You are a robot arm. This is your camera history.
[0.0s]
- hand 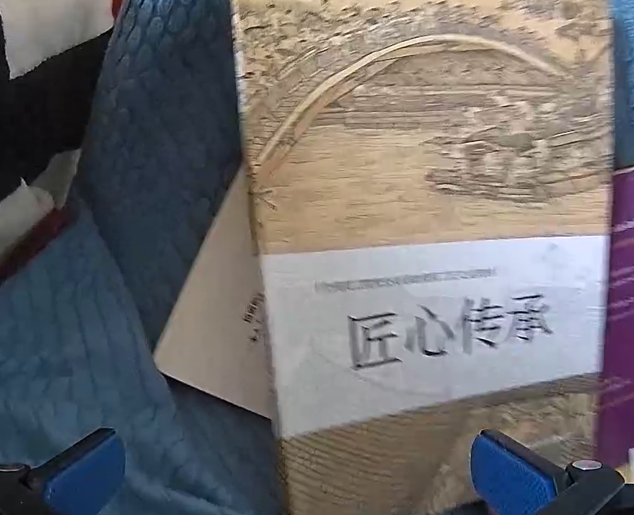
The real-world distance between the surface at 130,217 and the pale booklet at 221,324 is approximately 3.5 inches.
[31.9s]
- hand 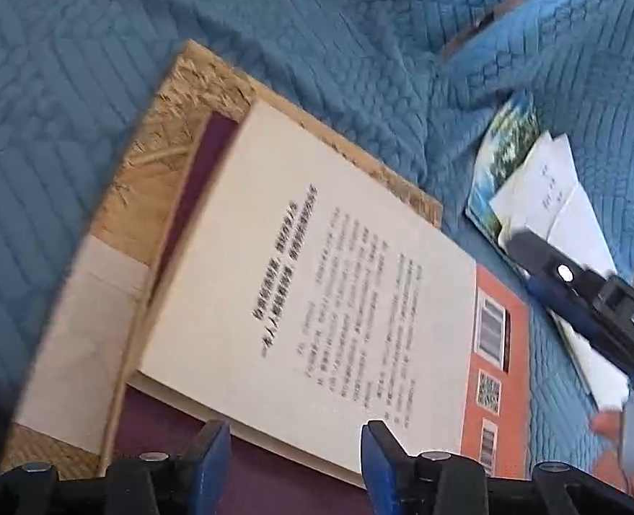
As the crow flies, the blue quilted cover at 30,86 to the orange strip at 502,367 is 11.0 inches.
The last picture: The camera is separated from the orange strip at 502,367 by 11.2 inches.
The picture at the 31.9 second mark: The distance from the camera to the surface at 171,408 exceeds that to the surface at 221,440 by 2.7 inches.
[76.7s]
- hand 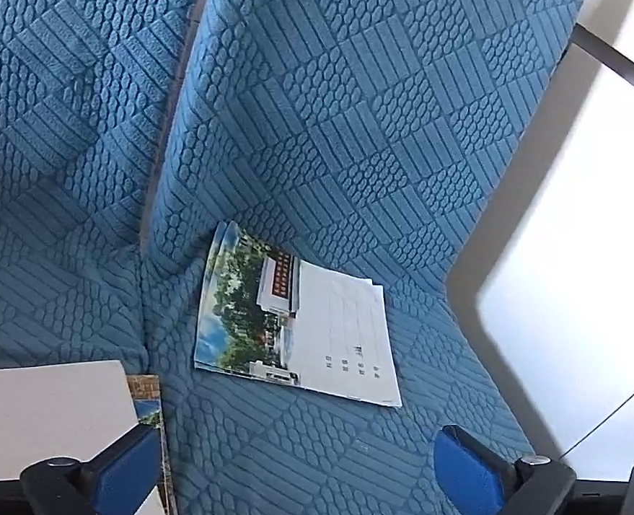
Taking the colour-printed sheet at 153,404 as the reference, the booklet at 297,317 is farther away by 5.9 inches.
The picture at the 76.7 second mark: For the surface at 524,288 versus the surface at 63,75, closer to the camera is the surface at 63,75.
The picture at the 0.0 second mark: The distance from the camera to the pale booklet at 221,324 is 10.9 inches.
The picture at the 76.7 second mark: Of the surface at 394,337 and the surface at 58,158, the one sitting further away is the surface at 394,337.
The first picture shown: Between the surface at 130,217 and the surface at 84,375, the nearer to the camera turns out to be the surface at 84,375.
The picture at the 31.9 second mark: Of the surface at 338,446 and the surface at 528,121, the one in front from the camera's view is the surface at 338,446.
